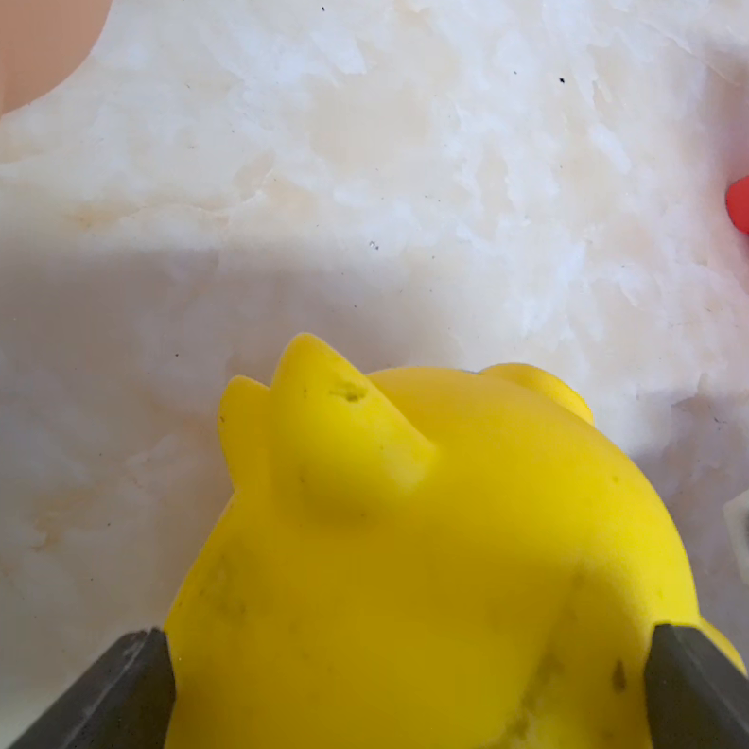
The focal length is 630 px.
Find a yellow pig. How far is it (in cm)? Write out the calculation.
Position in the image: (441, 569)
Endpoints: (170, 612), (642, 666)
Apparent size = √((642 − 170)² + (666 − 612)²) = 475 px
Real size ≈ 7.0 cm
Distance = focal length × real size ÷ apparent size = 630 × 7.0 ÷ 475 = 9.3 cm
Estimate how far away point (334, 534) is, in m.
0.091
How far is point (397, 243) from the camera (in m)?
0.217
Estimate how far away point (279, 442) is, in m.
0.095
